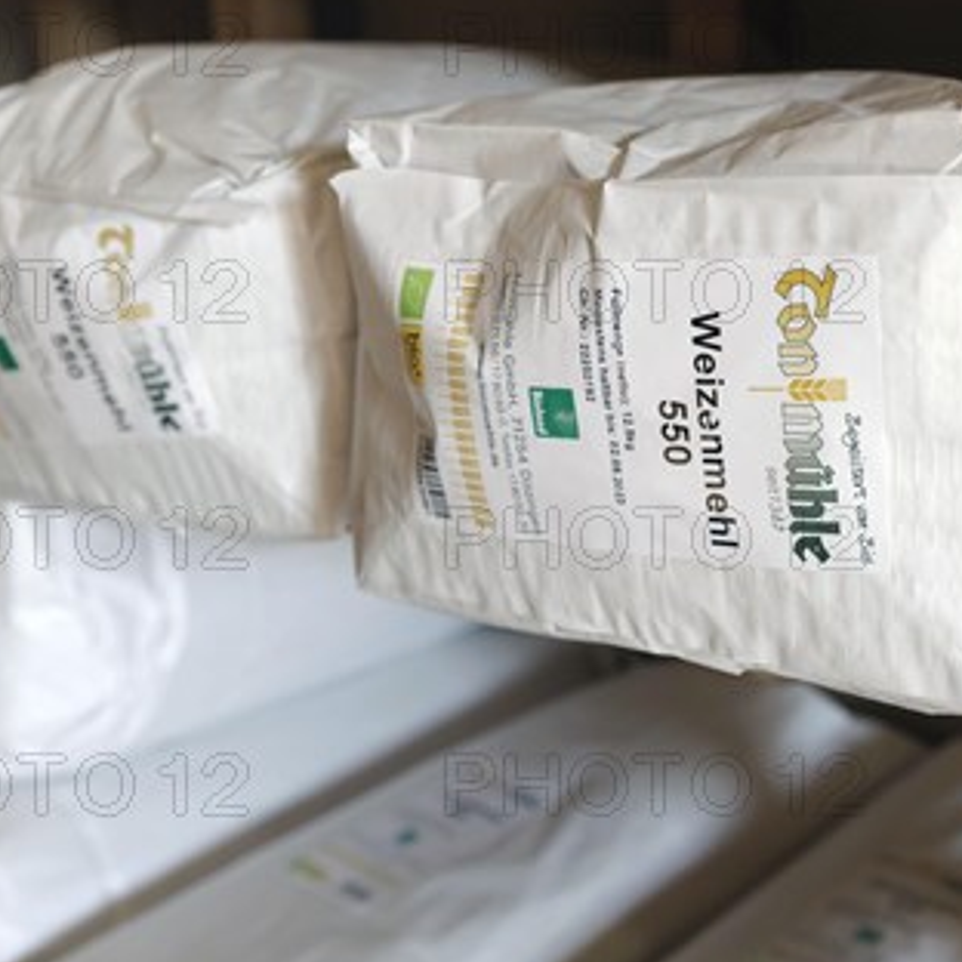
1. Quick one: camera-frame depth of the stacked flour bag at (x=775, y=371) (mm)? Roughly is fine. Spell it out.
six hundred forty-eight millimetres
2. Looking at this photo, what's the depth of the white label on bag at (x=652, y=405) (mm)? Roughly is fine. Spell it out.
six hundred sixty-eight millimetres
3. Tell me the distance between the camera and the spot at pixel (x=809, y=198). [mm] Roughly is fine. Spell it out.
six hundred forty-five millimetres
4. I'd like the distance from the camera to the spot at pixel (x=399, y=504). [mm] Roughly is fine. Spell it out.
seven hundred forty-two millimetres
